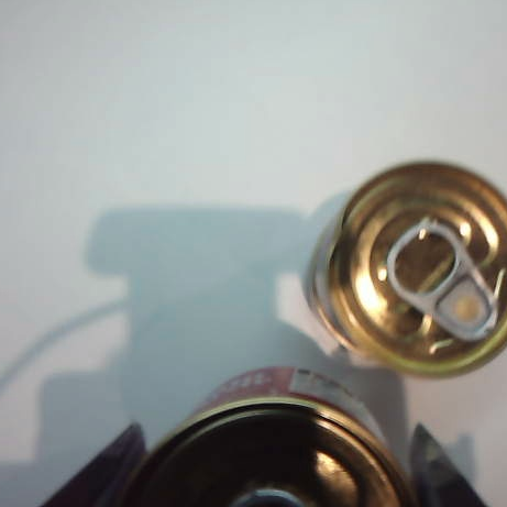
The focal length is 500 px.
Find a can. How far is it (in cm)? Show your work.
Pixel: (420, 276)
Opposite edges: (387, 364), (464, 170)
Span in the image = √((464 - 387)² + (364 - 170)²) = 209 px
Physical span ≈ 5.2 cm
Distance = focal length · physical span / span in the image = 500 · 5.2 / 209 = 12.4 cm
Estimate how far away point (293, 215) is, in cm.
19.5
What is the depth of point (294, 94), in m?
0.201
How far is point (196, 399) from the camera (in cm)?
18.3
